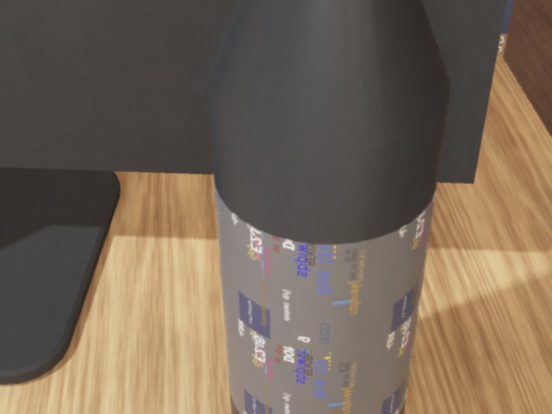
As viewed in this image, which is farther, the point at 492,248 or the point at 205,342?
the point at 492,248

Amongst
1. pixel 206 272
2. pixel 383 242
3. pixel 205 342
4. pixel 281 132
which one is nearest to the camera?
pixel 281 132

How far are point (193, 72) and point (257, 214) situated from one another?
0.452 ft

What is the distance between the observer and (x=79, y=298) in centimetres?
43.5

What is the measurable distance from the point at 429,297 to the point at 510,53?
2196 millimetres

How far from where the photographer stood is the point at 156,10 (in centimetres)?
35.8

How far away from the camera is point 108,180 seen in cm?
50.9

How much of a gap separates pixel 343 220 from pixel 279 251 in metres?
0.025

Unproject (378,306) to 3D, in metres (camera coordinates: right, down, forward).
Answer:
(0.034, 0.033, 0.279)

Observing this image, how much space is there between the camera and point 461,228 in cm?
48.7

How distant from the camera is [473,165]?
398 millimetres

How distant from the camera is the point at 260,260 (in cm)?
26.9

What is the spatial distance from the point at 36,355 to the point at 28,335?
1.5 cm

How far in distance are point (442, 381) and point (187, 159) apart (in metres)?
0.164

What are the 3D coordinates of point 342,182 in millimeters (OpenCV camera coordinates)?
(19, -7, 240)

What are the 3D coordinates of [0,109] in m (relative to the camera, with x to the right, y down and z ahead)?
(-0.131, -0.046, 0.397)

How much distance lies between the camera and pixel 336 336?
0.928ft

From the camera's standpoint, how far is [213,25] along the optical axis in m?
0.360

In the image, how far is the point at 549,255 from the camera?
469mm

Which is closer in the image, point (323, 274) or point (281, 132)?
point (281, 132)

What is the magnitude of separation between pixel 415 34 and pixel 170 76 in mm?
168

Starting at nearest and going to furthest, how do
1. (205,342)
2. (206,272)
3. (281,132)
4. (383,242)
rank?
(281,132) → (383,242) → (205,342) → (206,272)

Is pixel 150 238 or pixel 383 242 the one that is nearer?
pixel 383 242
